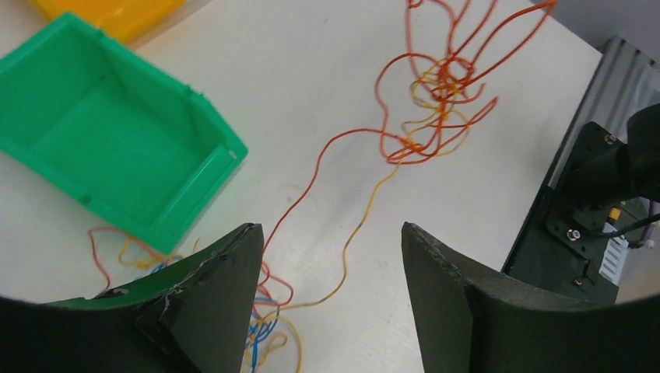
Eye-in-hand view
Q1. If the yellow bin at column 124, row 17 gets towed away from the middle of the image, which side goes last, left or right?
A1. right

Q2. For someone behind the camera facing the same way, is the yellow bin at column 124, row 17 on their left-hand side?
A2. yes

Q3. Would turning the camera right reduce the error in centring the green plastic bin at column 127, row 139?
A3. no

